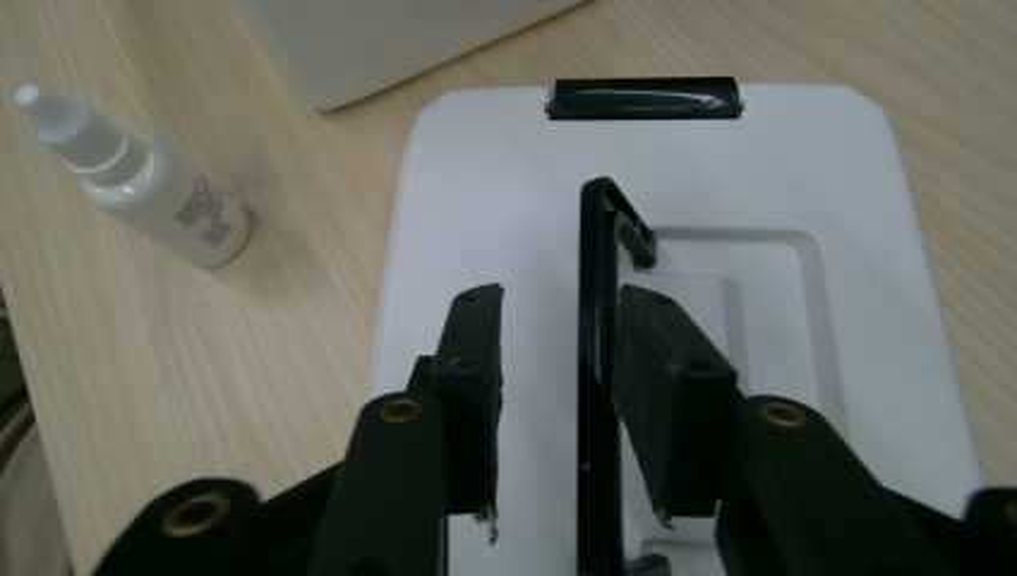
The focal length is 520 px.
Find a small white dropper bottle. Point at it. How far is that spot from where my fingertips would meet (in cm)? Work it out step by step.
Where the fingertips would meet: pixel (549, 318), depth ≈ 11.2 cm
Small white dropper bottle: pixel (142, 183), depth ≈ 16.8 cm
Ahead = object depth - fingertip depth = 16.8 - 11.2 = 5.6 cm
Right of the fingertips ≈ -12.7 cm
Down from the fingertips ≈ -4.0 cm
Straight-line distance = √(ahead² + right² + down²) = √(5.6² + (-12.7)² + (-4.0)²) = 14.4 cm
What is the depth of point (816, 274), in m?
0.171
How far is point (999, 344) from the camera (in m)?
0.177
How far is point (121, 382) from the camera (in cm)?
20.0
